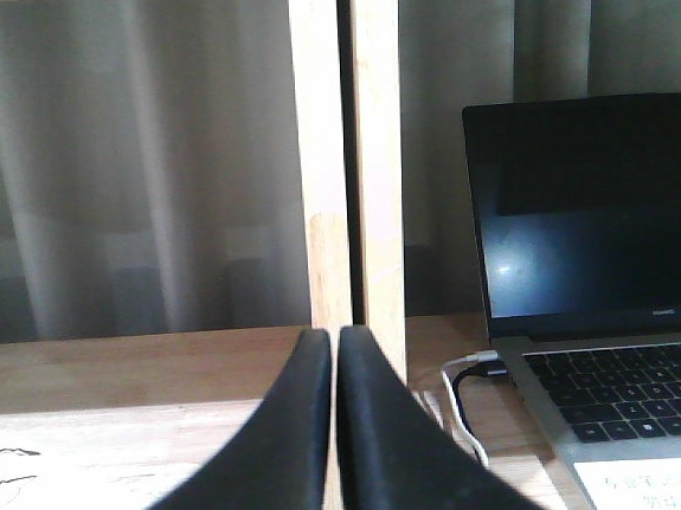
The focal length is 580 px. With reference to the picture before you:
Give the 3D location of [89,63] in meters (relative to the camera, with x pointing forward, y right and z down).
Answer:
(0.570, -0.247, -0.189)

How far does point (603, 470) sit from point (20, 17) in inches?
24.08

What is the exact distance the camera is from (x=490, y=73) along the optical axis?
22.63 inches

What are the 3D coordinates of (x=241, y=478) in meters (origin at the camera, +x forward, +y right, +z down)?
(0.072, -0.012, 0.027)

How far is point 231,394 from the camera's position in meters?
0.463

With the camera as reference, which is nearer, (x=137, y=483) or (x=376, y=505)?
(x=376, y=505)

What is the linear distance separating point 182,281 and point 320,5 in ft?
1.549

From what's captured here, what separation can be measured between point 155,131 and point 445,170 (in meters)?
0.304

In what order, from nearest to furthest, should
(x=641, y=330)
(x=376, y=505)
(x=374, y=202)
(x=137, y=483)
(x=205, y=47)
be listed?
(x=376, y=505) < (x=374, y=202) < (x=137, y=483) < (x=641, y=330) < (x=205, y=47)

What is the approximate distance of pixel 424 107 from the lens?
0.596 m

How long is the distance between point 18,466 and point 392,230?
315 mm

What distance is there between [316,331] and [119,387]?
410 millimetres

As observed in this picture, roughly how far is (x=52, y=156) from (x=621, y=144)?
1.794 ft

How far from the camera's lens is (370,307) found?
0.252 meters

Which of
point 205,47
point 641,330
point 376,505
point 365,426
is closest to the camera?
point 376,505

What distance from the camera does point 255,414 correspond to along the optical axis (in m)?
0.092

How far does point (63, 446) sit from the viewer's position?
41.4 cm

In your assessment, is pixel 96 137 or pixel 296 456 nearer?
pixel 296 456

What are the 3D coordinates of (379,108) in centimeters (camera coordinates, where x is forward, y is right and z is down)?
(23.2, 1.6, -5.9)

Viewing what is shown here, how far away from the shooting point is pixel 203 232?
0.636m

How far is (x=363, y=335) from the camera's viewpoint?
0.119 m

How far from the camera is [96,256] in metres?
0.634

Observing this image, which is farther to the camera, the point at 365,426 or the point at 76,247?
the point at 76,247
